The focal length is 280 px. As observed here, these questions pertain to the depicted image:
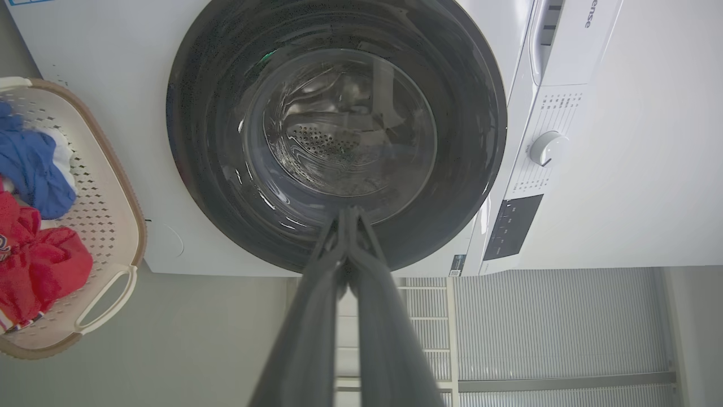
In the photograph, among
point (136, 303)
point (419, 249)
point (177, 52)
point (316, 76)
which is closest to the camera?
point (177, 52)

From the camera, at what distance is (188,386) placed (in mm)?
790

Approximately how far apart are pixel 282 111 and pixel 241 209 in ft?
0.587

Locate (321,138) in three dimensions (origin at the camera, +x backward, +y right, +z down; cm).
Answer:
(-48.9, -6.6, -9.9)

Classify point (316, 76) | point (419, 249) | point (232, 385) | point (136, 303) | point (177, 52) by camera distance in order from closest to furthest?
point (177, 52)
point (316, 76)
point (419, 249)
point (136, 303)
point (232, 385)

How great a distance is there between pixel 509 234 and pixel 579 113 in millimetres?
252

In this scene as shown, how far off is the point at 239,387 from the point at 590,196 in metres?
1.347

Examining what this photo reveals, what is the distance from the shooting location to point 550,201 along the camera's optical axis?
53.1 cm

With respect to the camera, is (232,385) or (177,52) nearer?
(177,52)

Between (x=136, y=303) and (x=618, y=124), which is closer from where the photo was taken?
(x=618, y=124)

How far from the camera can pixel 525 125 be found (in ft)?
1.412

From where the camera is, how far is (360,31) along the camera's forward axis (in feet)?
1.155

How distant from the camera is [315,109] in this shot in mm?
459

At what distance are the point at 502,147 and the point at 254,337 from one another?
4.357ft

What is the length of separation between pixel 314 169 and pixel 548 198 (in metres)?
0.451

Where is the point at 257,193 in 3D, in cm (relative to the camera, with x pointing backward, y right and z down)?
(-48.4, -17.6, -0.3)

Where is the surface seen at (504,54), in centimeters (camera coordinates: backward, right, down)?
(-36.9, 19.7, -19.0)

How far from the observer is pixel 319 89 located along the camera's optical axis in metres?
0.440

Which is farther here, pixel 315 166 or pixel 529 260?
pixel 529 260

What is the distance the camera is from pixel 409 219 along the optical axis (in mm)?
500

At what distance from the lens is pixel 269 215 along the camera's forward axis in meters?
0.497

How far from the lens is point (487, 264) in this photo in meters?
0.603

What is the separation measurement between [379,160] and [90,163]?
1.464ft
